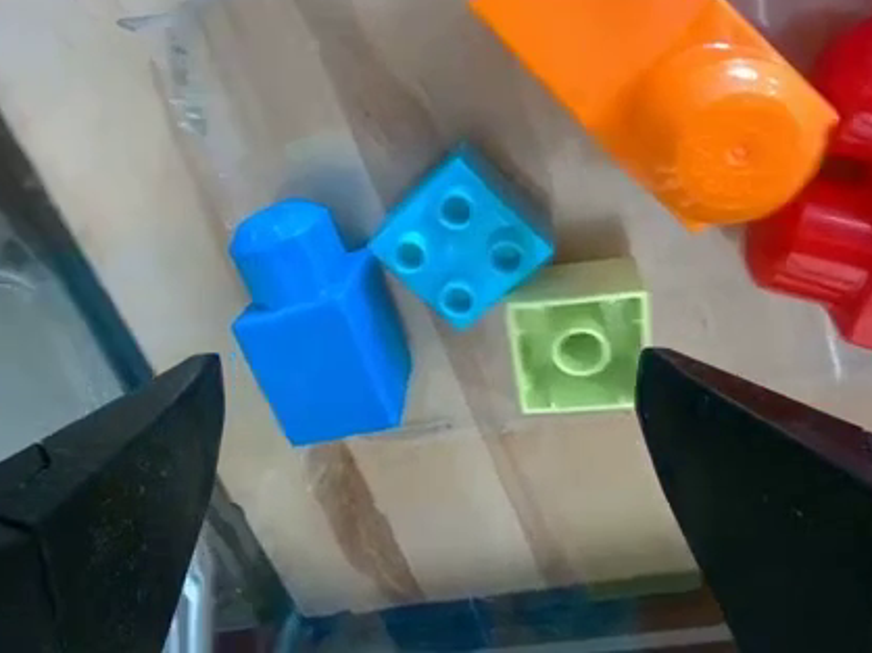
Q: Would moving the smaller light-blue brick seen at x=459, y=238 leftward in the camera view bring it horizontally closer to the blue brick seen at x=320, y=326?
A: yes
Q: If the image were spun a whole turn in its own plane, would the smaller light-blue brick seen at x=459, y=238 lie to the right or left of the blue brick seen at x=320, y=326?
A: right
Q: Swinging the camera left or right: which one points it more away from the light-green brick seen at x=578, y=345?
A: left
